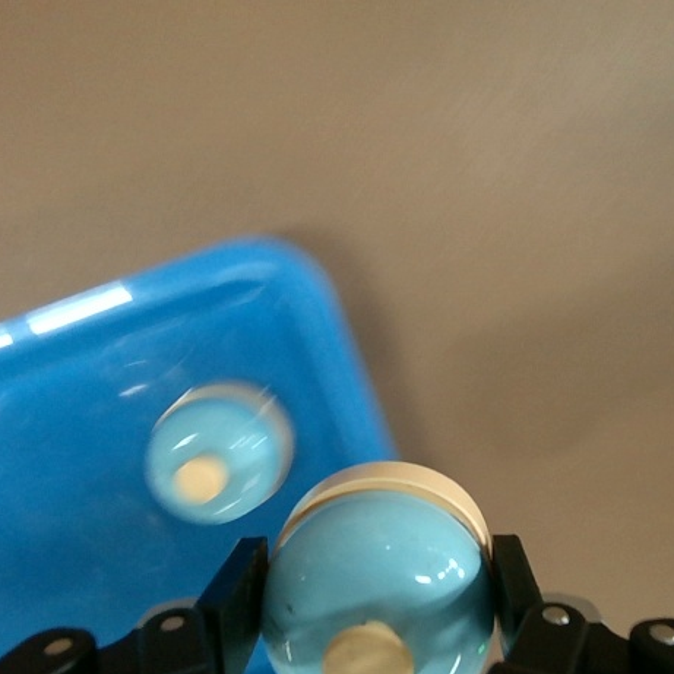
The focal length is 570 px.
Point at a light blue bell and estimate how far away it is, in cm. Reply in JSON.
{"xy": [377, 578], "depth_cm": 12.5}
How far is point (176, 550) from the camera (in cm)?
28.8
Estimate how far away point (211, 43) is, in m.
0.245
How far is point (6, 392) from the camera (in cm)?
26.6
